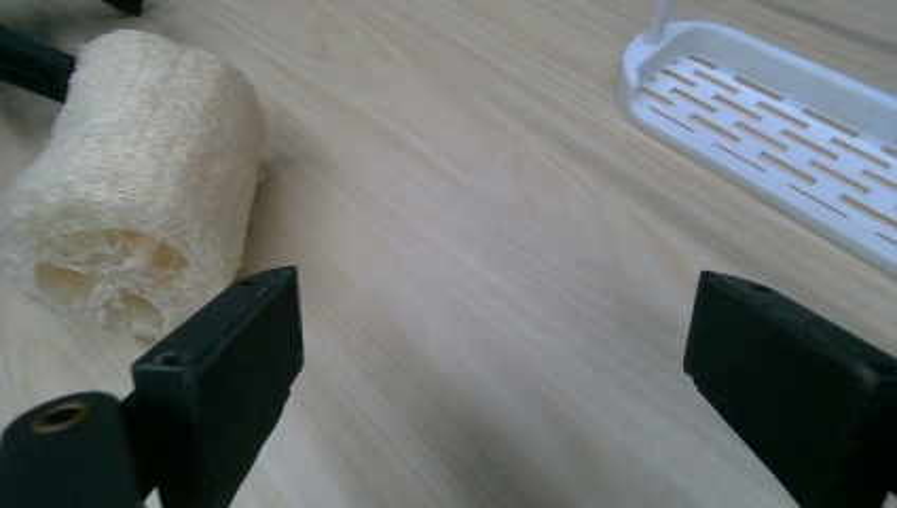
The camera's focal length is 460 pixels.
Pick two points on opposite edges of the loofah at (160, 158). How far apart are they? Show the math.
Real size ≈ 9.6 cm
Edge pixels: (75, 318), (214, 57)
Size in pixels = sqrt((214 - 75)^2 + (318 - 57)^2) = 296 px
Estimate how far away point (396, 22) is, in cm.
25.1
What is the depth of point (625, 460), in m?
0.131
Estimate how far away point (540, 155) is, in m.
0.194
